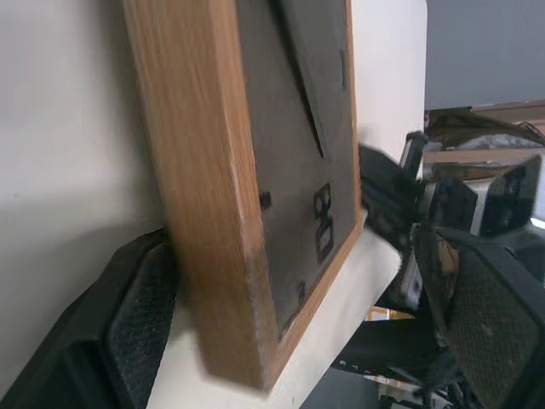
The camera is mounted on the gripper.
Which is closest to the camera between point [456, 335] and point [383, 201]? Point [456, 335].
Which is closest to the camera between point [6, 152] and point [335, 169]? Point [6, 152].
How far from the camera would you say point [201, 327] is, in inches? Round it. 4 in.
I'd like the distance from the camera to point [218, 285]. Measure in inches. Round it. 3 in.
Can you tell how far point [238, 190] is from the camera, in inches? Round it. 3 in.
